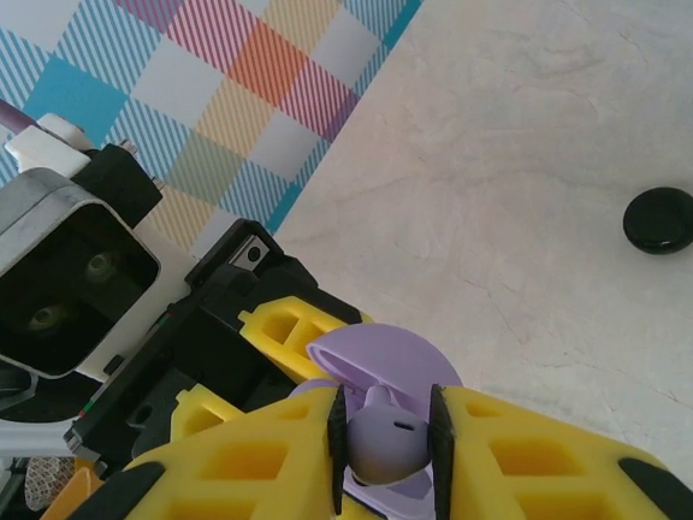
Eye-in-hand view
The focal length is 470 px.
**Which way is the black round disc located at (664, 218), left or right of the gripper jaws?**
right

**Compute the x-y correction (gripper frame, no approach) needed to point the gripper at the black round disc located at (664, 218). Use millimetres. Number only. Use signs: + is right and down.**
196, 63

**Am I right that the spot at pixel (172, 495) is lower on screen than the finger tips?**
yes

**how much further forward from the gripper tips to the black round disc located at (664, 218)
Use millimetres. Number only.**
231

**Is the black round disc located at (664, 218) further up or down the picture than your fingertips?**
up

